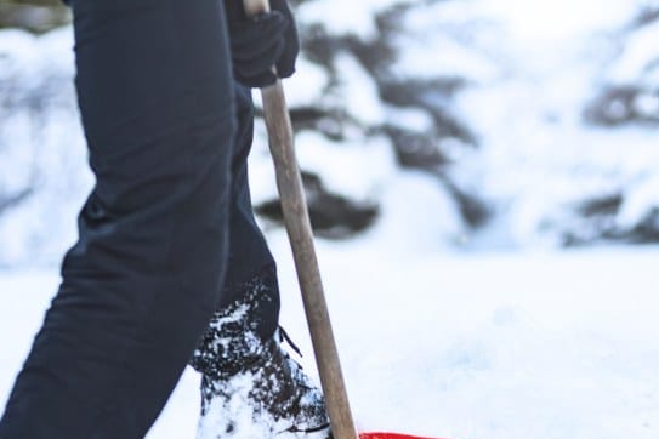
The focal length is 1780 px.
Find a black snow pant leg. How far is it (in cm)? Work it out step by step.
Pixel: (243, 269)
Edges: (233, 374), (248, 90)
Span in the image = sqrt((248 - 233)**2 + (374 - 90)**2) = 284 px
Real span ~ 37.3 cm
Depth = focal length * real span / span in the image = 1780 * 37.3 / 284 = 233.8 cm
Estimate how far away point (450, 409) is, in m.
2.463
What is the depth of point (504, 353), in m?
2.639
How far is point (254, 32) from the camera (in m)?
2.044
